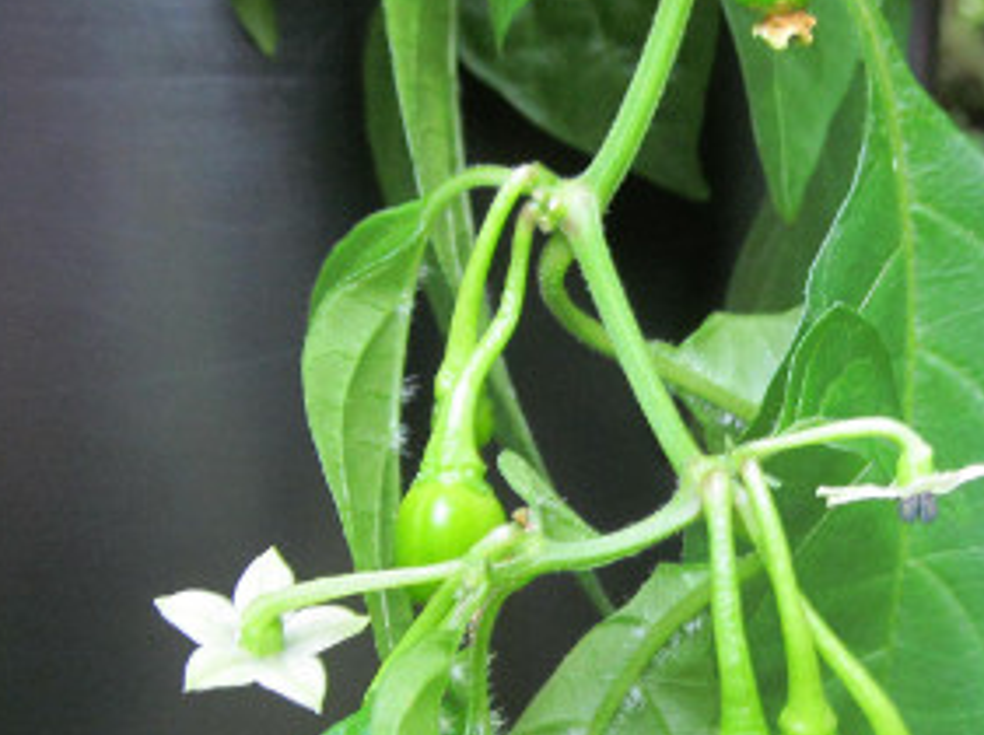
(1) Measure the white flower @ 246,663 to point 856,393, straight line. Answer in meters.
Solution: 0.066 meters.
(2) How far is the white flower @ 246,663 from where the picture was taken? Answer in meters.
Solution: 0.228 meters.
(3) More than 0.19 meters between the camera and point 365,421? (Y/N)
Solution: Y.
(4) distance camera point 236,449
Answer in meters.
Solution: 0.274 meters.
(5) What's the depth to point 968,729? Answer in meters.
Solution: 0.246 meters.
